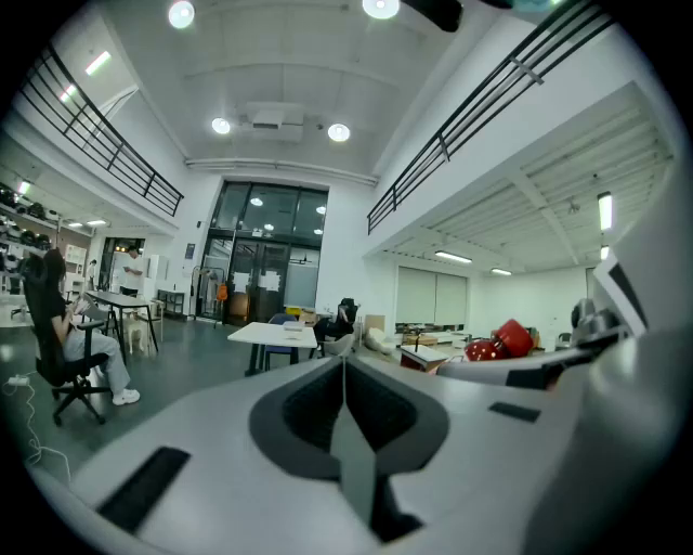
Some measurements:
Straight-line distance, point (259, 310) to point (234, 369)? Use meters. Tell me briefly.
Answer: Point (259, 310) and point (234, 369) sit about 2.285 meters from each other.
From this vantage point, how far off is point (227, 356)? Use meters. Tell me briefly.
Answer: Point (227, 356) appears at a camera distance of 2.215 meters.
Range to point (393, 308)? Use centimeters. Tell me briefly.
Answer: From where the picture was taken, point (393, 308) is about 465.8 centimeters away.
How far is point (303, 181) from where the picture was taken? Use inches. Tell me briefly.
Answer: In camera coordinates, point (303, 181) has a depth of 171.5 inches.
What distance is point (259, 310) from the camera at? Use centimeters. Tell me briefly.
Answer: In this image, the depth of point (259, 310) is roughly 403.9 centimeters.
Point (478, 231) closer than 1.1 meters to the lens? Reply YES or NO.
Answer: NO
